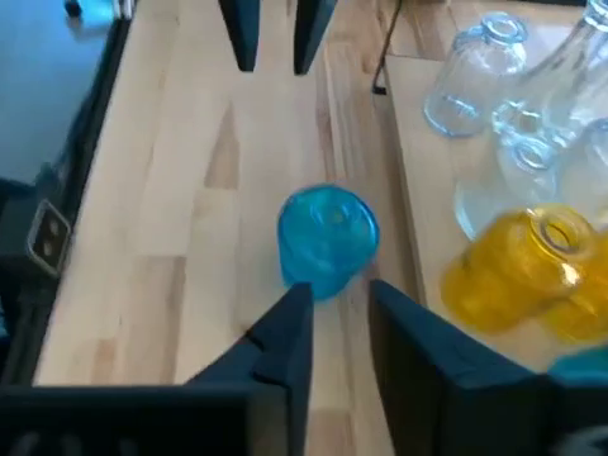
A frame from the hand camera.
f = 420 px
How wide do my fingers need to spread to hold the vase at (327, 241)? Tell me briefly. Probably around 2.8 in.
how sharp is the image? it's a bit soft and blurry, especially the gripper up close.
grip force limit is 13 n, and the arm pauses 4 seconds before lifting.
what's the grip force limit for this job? 13 n
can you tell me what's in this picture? a dark gripper is reaching toward a blue glass item on a wooden table, with clear and amber glassware off to the right and another pair of dark gripper tips at the top.
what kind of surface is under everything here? a light wooden tabletop
